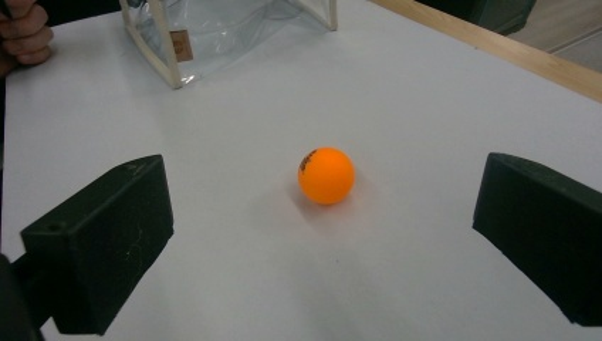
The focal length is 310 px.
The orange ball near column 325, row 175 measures 3.8 centimetres across.
